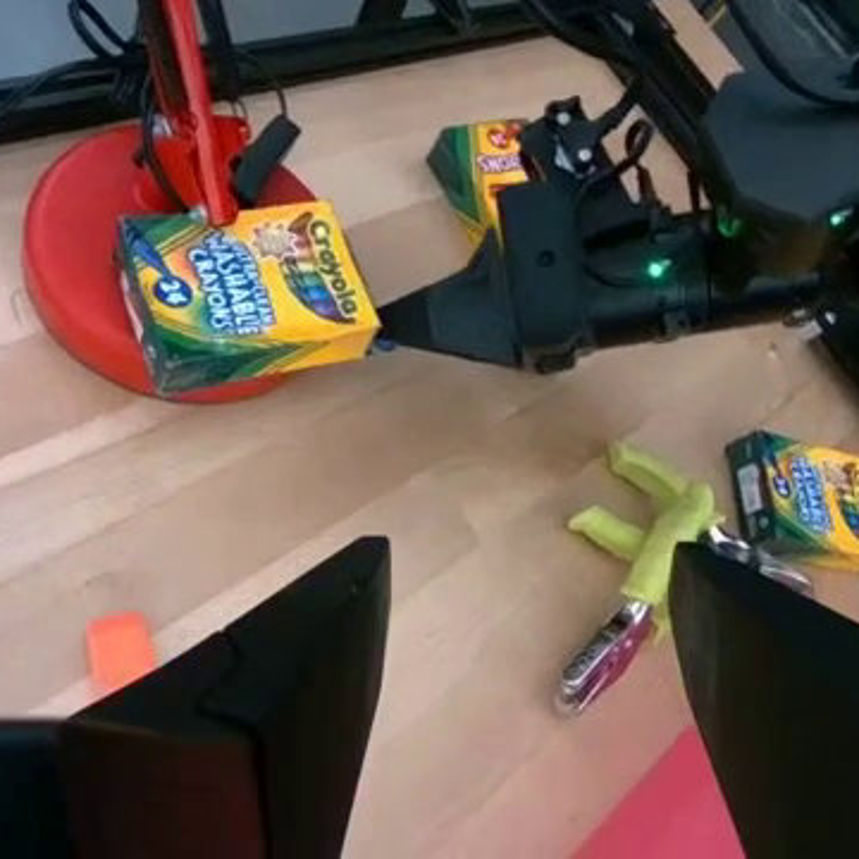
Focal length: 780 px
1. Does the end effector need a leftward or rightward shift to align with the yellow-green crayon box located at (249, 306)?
left
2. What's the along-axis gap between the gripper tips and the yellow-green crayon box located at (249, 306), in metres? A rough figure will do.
0.24 metres
